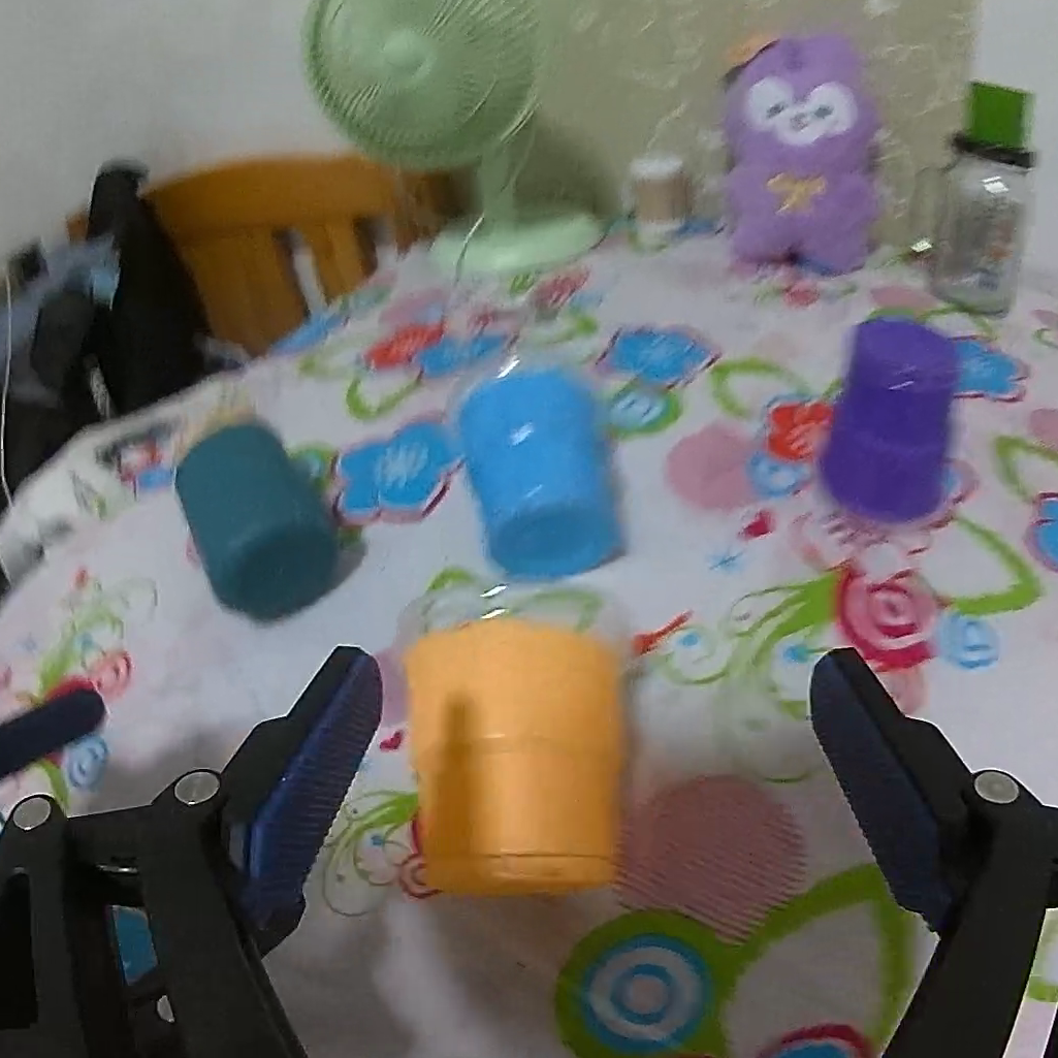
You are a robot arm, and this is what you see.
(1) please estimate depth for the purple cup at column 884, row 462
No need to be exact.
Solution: 0.25 m
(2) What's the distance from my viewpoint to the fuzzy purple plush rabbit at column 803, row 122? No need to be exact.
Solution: 0.44 m
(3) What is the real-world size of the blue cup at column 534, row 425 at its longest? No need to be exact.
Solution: 0.09 m
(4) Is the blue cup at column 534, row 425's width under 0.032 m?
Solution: no
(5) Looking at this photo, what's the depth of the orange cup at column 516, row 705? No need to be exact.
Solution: 0.16 m
